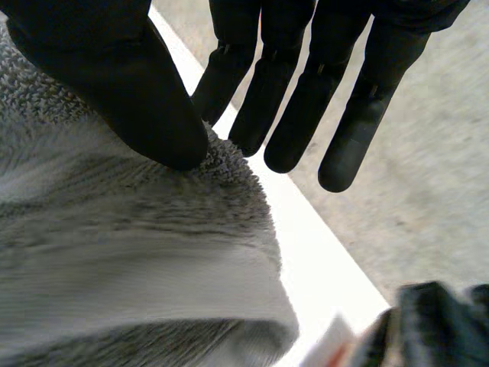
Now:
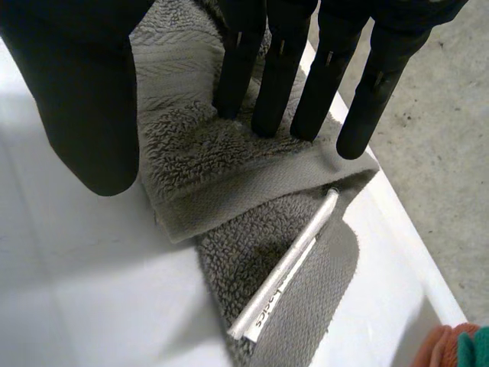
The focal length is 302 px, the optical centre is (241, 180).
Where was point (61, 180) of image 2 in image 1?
out of view
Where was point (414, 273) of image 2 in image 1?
[327, 294]
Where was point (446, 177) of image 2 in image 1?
[353, 193]
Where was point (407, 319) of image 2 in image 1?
[308, 348]
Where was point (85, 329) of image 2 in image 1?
out of view
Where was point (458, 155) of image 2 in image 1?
[359, 172]
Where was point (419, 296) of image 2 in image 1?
[329, 317]
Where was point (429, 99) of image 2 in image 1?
[325, 126]
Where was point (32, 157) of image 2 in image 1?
out of view
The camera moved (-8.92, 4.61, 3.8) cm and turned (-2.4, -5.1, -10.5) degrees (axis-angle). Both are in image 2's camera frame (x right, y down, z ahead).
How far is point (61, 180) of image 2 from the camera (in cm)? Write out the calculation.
Match in image 1: out of view, so can't triangulate
Depth ~ 10.7 cm
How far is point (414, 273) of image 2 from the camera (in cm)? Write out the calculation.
Match in image 1: (327, 294)
Lens distortion: small
With the camera's turn undone = (327, 294) rotated by (2.4, 5.1, 10.5) degrees = (333, 299)
Parallax in x = 333 - 414 = -81 px
Pixels from centre = 333 - 241 = 92 px
Depth = (focal length * move right - pixels from centre * move ahead) / parallax = (302 * (-8.92) - 92 * 3.8) / (-81) = (-2693.84 - 349.6) / (-81) = -3043.44 / (-81) = 37.6 cm
